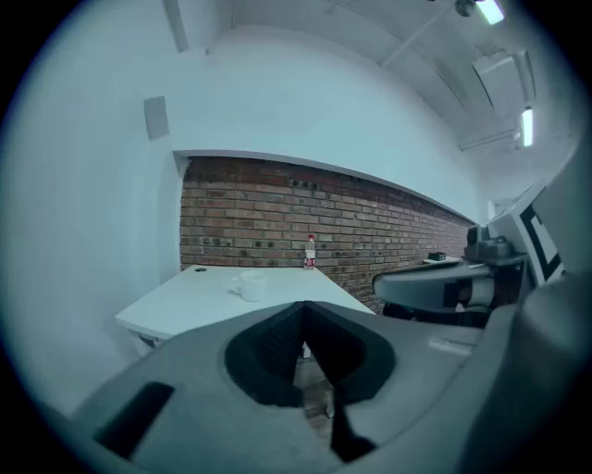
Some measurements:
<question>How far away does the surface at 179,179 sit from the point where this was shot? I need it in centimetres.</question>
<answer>About 67.4 cm.</answer>
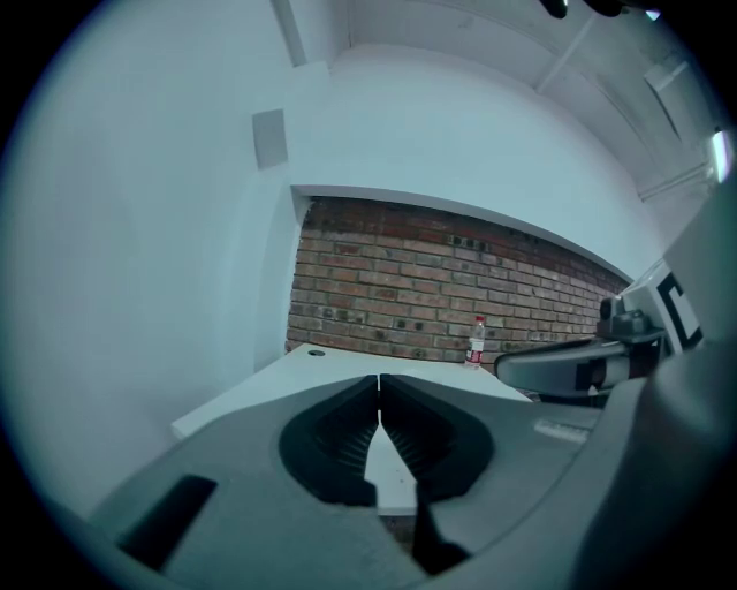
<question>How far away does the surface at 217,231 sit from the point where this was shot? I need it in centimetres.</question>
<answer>About 44.7 cm.</answer>
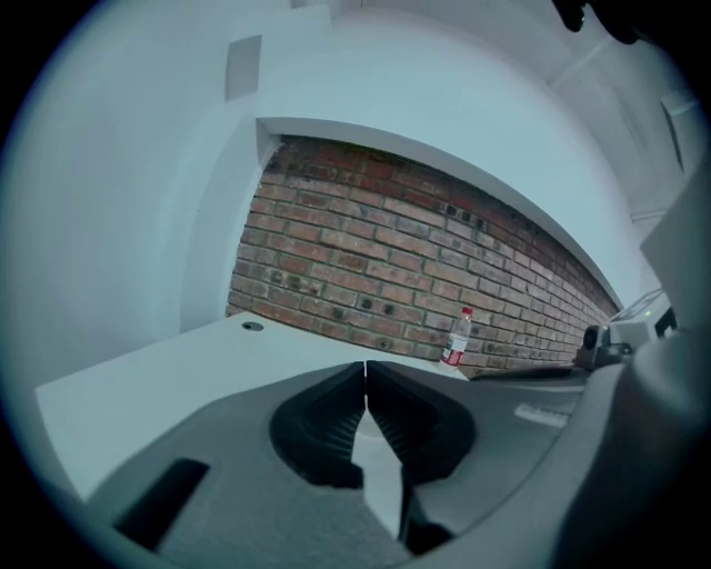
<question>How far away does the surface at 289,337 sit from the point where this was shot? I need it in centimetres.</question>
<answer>About 47.5 cm.</answer>
